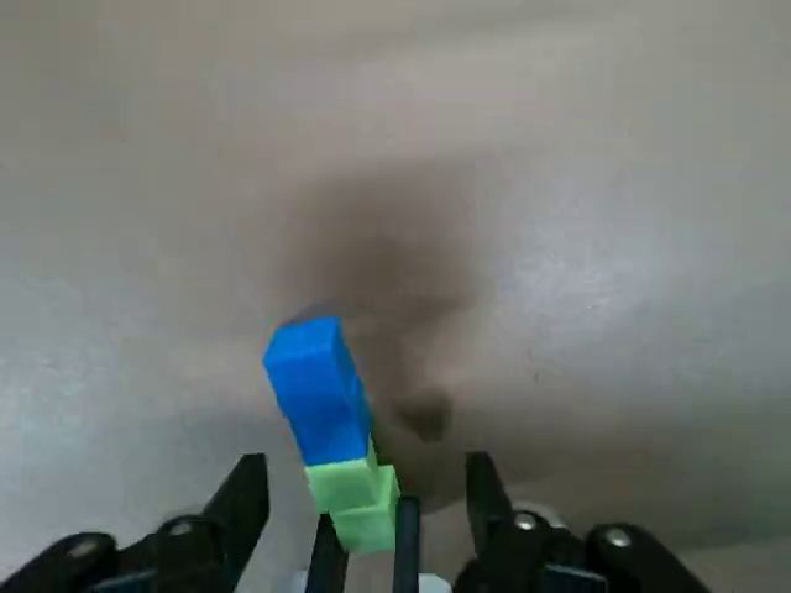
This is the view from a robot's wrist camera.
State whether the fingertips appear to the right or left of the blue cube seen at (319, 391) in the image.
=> Right.
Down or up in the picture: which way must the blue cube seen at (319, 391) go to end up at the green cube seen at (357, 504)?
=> Down.
